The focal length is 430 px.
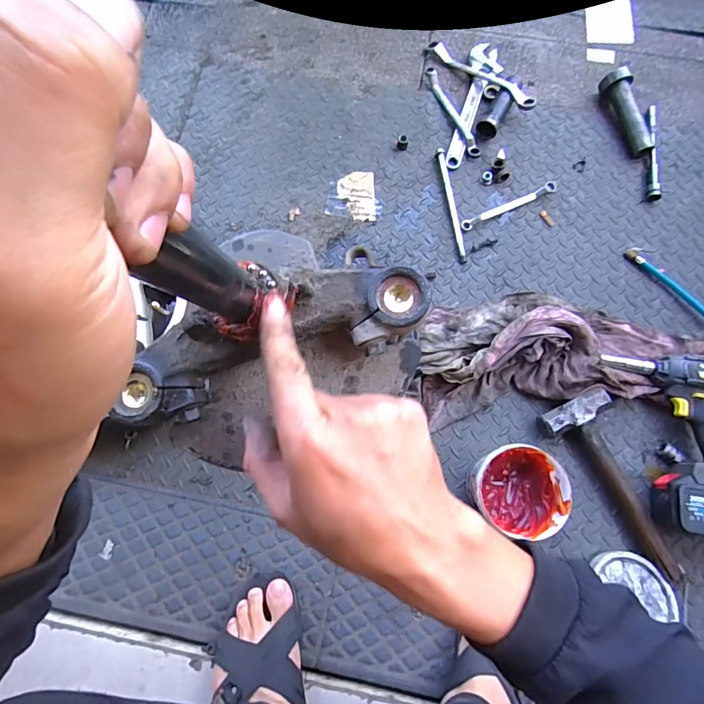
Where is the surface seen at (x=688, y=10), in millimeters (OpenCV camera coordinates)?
(658, -667, 834)

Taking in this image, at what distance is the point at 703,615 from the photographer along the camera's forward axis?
0.607m

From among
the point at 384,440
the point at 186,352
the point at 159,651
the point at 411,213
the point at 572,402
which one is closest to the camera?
the point at 384,440

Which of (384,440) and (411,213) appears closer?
(384,440)

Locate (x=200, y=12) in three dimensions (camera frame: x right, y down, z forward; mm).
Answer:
(-304, -683, 858)

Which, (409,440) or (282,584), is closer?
(409,440)

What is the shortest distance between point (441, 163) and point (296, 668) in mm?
806

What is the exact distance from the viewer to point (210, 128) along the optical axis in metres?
0.814

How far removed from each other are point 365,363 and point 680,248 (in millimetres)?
737

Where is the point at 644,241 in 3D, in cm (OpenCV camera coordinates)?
(51.3, -19.4, 74.8)

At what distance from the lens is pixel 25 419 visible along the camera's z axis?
0.328 feet

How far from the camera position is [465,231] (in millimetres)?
755

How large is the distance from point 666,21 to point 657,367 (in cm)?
70.9

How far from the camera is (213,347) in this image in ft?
0.925

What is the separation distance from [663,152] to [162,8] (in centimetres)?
101.0

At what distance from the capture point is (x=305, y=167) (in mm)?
798

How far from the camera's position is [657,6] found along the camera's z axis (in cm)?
84.5

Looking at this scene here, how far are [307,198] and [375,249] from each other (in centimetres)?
16.1

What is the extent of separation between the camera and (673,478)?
1.966 feet

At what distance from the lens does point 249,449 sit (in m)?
0.258

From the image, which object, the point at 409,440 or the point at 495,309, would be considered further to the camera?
the point at 495,309

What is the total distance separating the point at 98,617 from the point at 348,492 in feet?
1.848

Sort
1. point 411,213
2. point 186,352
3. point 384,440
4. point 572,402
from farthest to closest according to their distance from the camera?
1. point 411,213
2. point 572,402
3. point 186,352
4. point 384,440
